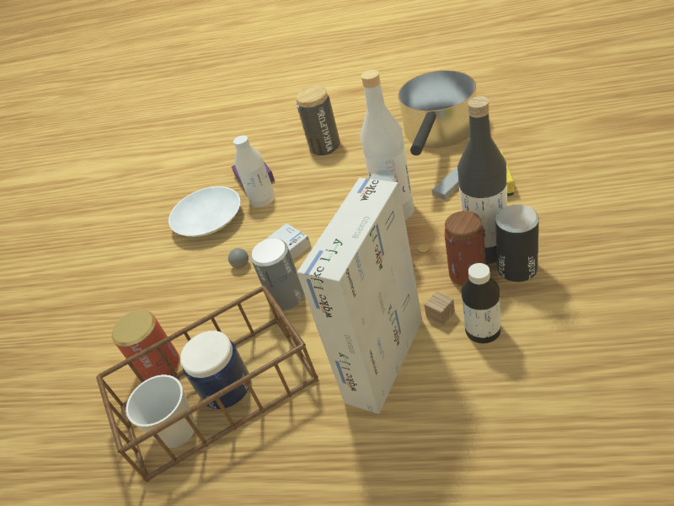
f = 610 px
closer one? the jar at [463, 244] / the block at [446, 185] the jar
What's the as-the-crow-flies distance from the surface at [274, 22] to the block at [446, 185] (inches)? 44.3 inches
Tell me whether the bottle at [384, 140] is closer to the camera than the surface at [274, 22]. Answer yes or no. yes
